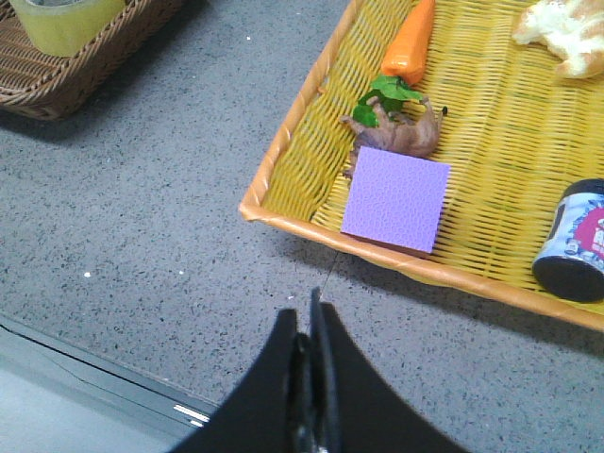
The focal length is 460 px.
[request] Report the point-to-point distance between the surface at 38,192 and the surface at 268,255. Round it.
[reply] around 22 cm
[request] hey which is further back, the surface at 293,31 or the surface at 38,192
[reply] the surface at 293,31
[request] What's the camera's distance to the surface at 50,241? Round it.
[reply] around 38 cm
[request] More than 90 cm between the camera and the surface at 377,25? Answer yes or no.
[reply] no
